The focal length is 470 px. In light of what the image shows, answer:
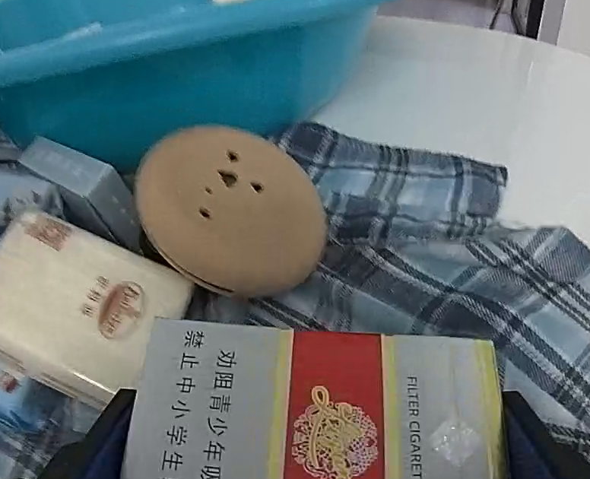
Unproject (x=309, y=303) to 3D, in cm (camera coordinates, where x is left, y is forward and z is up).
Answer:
(-0.5, 18.2, -2.5)

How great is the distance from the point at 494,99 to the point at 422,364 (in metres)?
0.27

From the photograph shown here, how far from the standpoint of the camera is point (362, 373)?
0.10 m

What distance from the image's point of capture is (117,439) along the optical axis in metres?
0.09

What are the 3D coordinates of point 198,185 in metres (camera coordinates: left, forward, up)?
(0.037, 0.177, 0.021)

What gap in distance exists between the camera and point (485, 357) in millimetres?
106

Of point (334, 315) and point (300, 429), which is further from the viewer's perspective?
point (334, 315)

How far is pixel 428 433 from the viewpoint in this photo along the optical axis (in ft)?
0.30

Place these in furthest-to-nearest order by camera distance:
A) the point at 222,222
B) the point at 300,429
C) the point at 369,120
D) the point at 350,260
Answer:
the point at 369,120
the point at 350,260
the point at 222,222
the point at 300,429

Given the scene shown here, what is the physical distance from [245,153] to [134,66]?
2.41 inches

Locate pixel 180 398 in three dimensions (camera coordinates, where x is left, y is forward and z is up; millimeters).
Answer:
(26, 97, -35)

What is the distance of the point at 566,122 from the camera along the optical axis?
11.21 inches

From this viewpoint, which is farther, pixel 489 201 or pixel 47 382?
pixel 489 201

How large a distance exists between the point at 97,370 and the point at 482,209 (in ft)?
0.60

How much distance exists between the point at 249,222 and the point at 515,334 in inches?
4.37

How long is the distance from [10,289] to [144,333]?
51mm

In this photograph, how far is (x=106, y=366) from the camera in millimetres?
138

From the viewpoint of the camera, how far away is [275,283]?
0.564 feet

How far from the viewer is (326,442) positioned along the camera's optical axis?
9.2cm

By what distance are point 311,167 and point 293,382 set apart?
162mm

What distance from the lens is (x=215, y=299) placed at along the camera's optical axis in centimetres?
18.1

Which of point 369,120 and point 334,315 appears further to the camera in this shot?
point 369,120

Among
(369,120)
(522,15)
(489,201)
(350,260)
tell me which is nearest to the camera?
(350,260)
